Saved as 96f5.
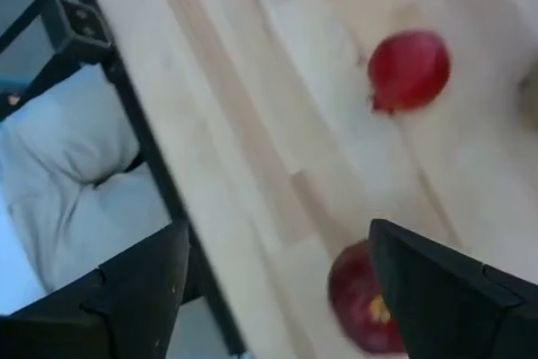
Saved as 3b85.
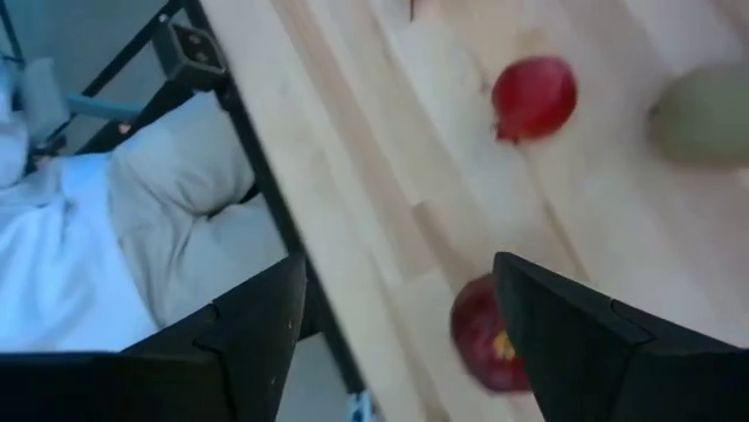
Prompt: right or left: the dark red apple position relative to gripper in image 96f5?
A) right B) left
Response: A) right

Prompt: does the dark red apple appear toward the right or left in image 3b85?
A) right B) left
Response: A) right

